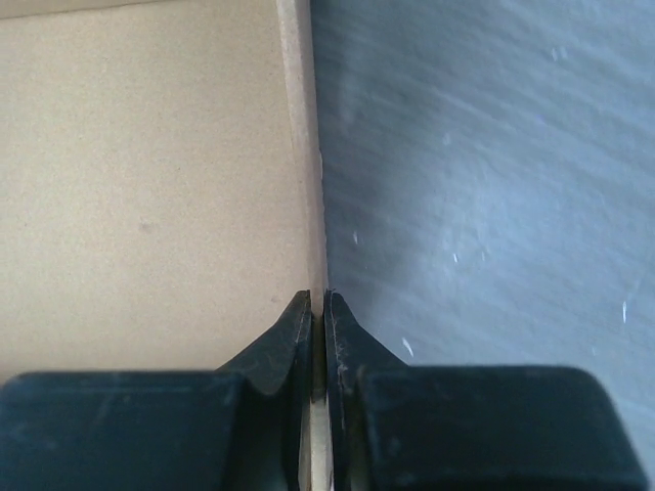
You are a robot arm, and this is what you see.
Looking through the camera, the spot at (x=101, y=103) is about 17.2 cm away.
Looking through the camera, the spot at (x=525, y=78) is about 15.0 cm away.
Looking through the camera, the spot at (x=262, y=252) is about 18.2 cm away.
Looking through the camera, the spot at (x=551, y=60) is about 14.7 cm away.
